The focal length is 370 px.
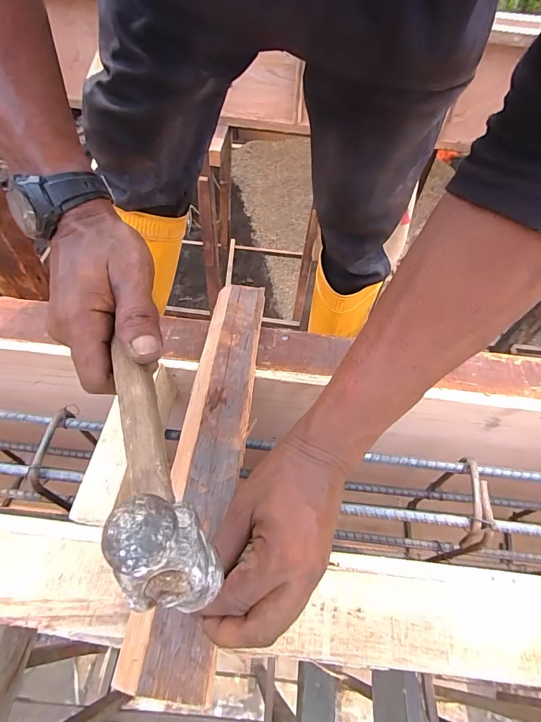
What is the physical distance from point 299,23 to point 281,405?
1.234 ft

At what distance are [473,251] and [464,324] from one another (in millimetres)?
40

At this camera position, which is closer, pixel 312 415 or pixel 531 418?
pixel 312 415

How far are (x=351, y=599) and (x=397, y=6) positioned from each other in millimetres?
491

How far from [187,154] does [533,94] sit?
42.5 centimetres

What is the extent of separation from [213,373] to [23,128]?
22.8cm

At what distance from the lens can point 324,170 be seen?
0.468m

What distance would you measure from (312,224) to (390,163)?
2.094 m

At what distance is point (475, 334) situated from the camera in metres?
0.215

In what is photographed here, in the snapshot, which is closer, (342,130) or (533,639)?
(533,639)

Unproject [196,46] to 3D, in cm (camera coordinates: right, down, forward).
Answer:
(-7.6, -32.3, 37.6)

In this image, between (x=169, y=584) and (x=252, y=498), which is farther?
(x=252, y=498)

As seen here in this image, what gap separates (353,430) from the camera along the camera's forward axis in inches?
10.09

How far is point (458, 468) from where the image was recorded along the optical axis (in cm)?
39.8

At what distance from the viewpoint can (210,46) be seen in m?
0.377

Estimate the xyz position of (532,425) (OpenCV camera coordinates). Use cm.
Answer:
(28.3, 6.9, 40.6)

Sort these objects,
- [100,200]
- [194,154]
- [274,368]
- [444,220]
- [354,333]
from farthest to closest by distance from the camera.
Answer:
[354,333] → [194,154] → [274,368] → [100,200] → [444,220]

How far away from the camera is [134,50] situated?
379mm

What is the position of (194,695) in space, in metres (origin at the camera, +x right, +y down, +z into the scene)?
(-0.047, 0.207, 0.236)

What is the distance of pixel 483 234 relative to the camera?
0.648ft

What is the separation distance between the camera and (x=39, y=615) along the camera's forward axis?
0.876ft

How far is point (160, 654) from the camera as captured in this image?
24.6 cm

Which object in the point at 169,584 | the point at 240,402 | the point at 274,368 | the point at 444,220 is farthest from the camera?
the point at 274,368
